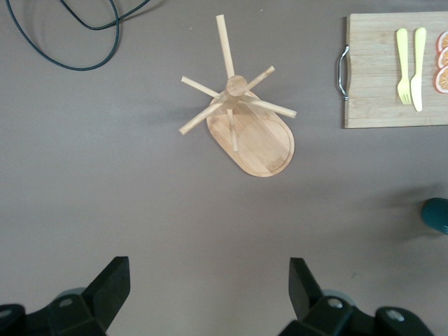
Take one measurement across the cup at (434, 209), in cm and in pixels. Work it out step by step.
True span: about 7.5 cm
Edge pixels: (434, 197), (434, 229)
Span in the image = 229 - 197 = 32 px
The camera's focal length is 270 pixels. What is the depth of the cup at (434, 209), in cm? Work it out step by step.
Distance = focal length * true span / span in the image = 270 * 7.5 / 32 = 63.3 cm
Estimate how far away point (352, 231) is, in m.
0.650
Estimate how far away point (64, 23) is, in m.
0.562
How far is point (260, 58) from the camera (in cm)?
58.9
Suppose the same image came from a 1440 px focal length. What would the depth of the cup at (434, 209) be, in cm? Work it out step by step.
Distance = focal length * true span / span in the image = 1440 * 7.5 / 32 = 337.5 cm
